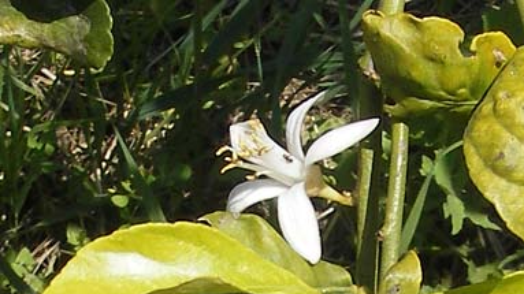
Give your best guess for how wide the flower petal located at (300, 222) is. Something like 0.009 m.
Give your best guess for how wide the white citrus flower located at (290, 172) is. Something like 0.037 m.
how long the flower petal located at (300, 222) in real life 0.021 m, roughly.
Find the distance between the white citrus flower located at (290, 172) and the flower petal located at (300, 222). Just about 0.027 m.
